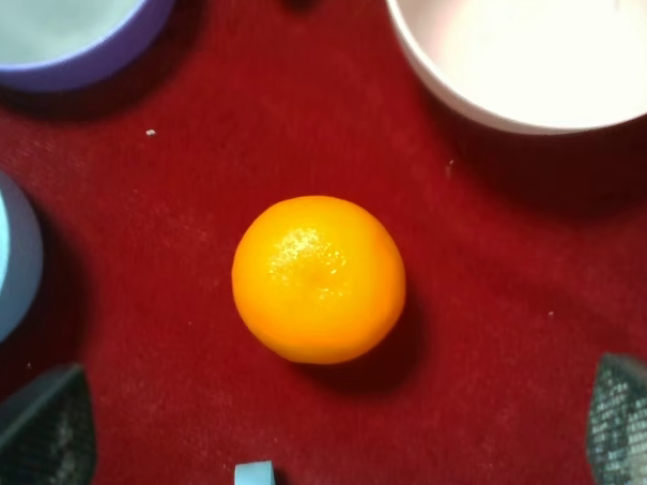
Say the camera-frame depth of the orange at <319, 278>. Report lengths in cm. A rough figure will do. Maybe 26 cm.
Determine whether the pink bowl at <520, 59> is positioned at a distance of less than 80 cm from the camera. yes
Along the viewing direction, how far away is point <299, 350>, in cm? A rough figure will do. 27 cm.
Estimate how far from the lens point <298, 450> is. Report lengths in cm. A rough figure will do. The depth is 32 cm.
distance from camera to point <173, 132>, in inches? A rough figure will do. Depth: 13 in.
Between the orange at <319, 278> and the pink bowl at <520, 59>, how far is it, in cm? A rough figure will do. Approximately 17 cm.
